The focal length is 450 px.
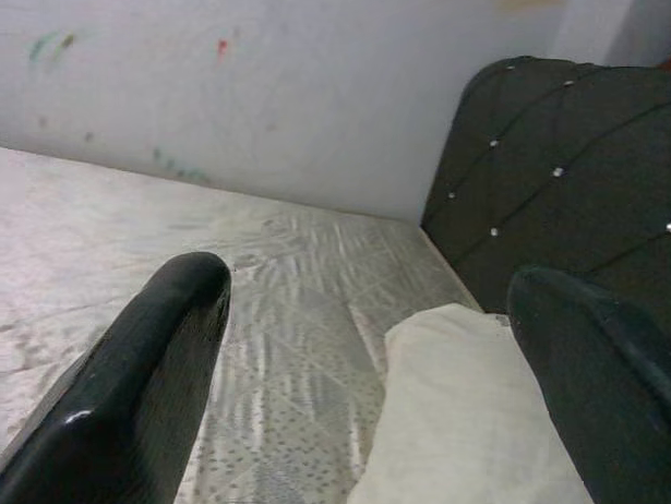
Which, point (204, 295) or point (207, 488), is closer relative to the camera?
point (204, 295)

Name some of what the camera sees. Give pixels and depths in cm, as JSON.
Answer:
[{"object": "pillow", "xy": [470, 430], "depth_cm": 44.0}]

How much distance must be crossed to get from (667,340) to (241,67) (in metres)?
1.24

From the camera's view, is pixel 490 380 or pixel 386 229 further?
pixel 386 229

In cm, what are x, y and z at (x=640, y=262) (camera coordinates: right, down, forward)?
(43.3, 1.5, 61.6)

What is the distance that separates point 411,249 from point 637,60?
2.236 ft

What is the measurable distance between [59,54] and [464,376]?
3.947 ft

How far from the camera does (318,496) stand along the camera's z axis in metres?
0.49

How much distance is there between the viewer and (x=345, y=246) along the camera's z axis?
1106 mm

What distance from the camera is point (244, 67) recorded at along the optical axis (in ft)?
3.81

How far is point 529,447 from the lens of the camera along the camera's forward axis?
41.7 cm

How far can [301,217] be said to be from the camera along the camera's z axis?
1.21 m

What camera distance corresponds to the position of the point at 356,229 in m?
1.21

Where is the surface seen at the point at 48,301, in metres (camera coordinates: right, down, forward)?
(-0.432, 0.075, 0.674)

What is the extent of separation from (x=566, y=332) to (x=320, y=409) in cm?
57.1

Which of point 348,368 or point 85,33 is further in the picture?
point 85,33

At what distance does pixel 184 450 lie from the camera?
3.12 inches

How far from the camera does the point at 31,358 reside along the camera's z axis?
0.57 metres
